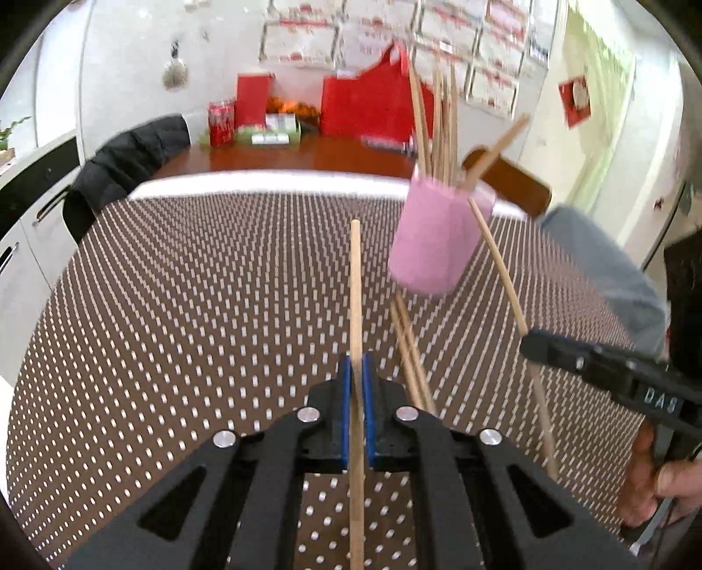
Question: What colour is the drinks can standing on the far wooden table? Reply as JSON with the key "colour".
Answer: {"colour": "red"}

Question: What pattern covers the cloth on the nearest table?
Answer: It has rows of small white dots on a dark background.

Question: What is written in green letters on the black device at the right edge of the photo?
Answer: The letters on the black device are white or pale grey, not green, and they appear to read "DAB".

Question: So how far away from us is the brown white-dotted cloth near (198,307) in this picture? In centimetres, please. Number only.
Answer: 20.2

